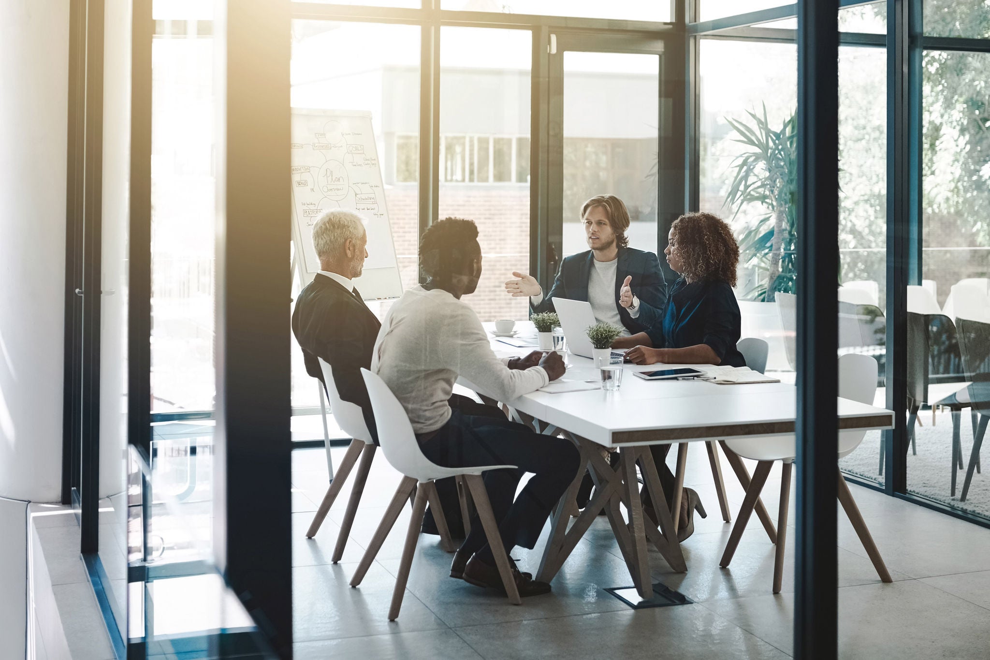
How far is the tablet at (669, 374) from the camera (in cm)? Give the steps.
Edge pixels: (637, 375), (703, 372)
Physical span ≈ 22.6 cm
Apparent span = √((703 - 637)² + (375 - 372)²) = 66 px
Focal length ≈ 960 px
Distance from the camera = focal length × physical span / apparent span = 960 × 22.6 / 66 = 328.7 cm
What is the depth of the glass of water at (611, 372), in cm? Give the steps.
Edge pixels: (612, 353), (610, 390)
Physical span ≈ 12.7 cm
Apparent span = √((612 - 610)² + (390 - 353)²) = 37 px
Distance from the camera = focal length × physical span / apparent span = 960 × 12.7 / 37 = 329.5 cm
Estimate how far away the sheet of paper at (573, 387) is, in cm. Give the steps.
Edge pixels: (538, 390), (600, 384)
Physical span ≈ 21.0 cm
Apparent span = √((600 - 538)² + (390 - 384)²) = 62 px
Distance from the camera = focal length × physical span / apparent span = 960 × 21.0 / 62 = 325.2 cm
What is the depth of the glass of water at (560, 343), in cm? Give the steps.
Edge pixels: (557, 327), (562, 355)
Physical span ≈ 9.0 cm
Apparent span = √((562 - 557)² + (355 - 327)²) = 28 px
Distance from the camera = focal length × physical span / apparent span = 960 × 9.0 / 28 = 308.6 cm
